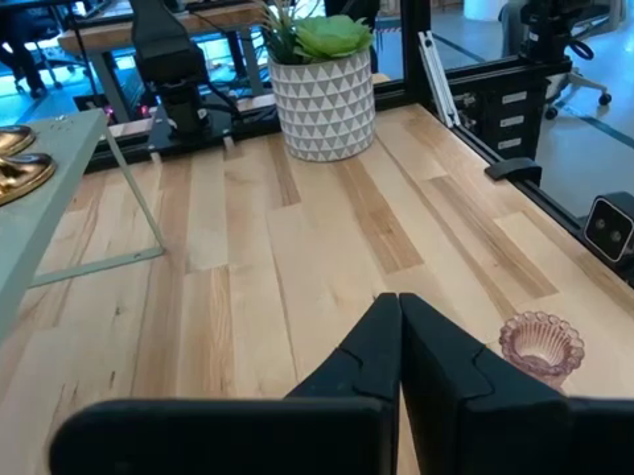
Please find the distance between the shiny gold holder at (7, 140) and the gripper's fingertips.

~13.7 inches

